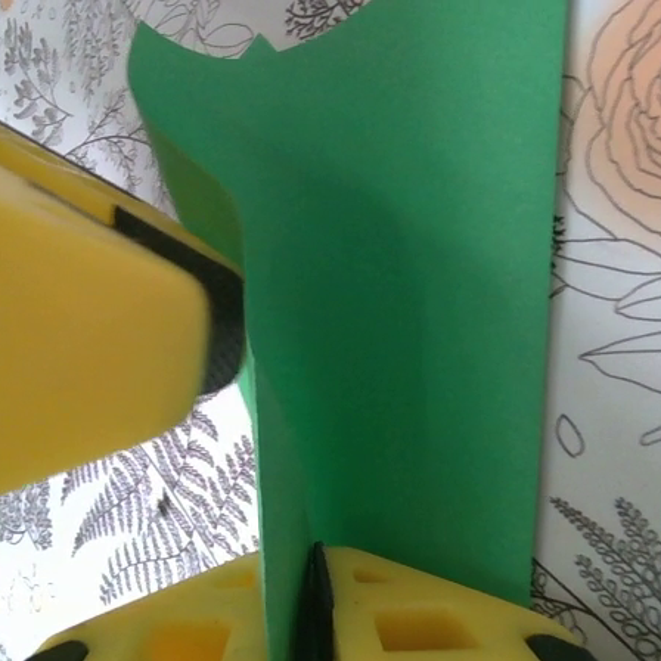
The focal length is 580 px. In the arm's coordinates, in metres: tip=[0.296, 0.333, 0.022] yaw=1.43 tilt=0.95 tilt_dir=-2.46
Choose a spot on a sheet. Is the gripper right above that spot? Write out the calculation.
Sheet: at (412, 251)
Going straight down, the gripper lands at: (339, 565)
Offset right in the image ≈ 0.018 m
Offset up in the image ≈ 0.051 m
Image right, in the arm's axes = (cos(yaw), sin(yaw)) = (cos(1.43), sin(1.43)) = (0.140, 0.990)
Image up, in the arm's axes = (-sin(yaw), cos(yaw)) = (-0.990, 0.140)
Move = offset right × image right + offset up × image up = 0.018 × (0.140, 0.990) + 0.051 × (-0.990, 0.140) = (-0.048, 0.025) m
Goal = tip + move = (0.296, 0.333) + (-0.048, 0.025) = (0.248, 0.358) m
Length of the move = √((-0.048)² + 0.025²) = 0.054 m
Lined up (within 0.02 m)? 0.054 ≥ 0.02, so no
